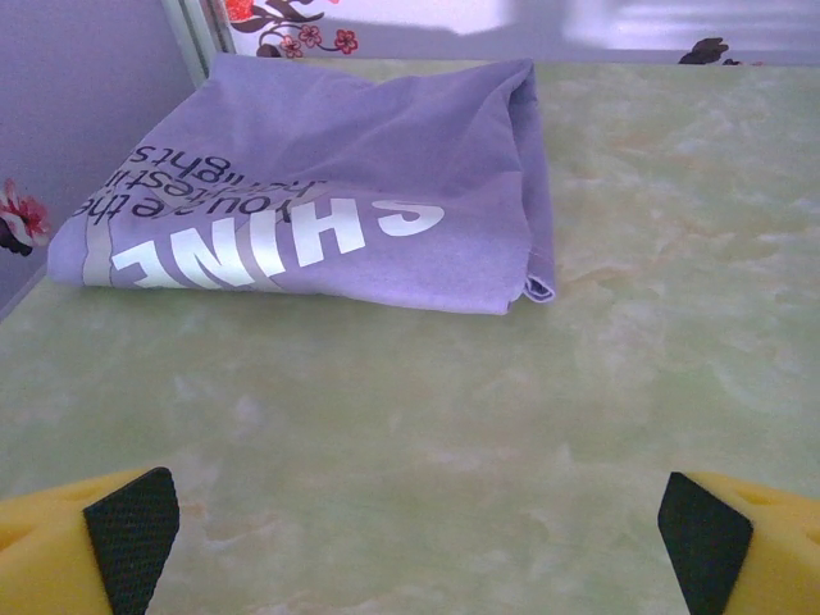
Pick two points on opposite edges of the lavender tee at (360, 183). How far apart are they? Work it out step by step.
Actual size ~ 21.6 cm
Opposite edges: (110, 178), (548, 188)
Size in pixels = sqrt((548 - 110)**2 + (188 - 178)**2) = 438 px
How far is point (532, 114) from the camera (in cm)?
28.2
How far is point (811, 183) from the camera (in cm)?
25.5
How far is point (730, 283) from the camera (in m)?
0.213
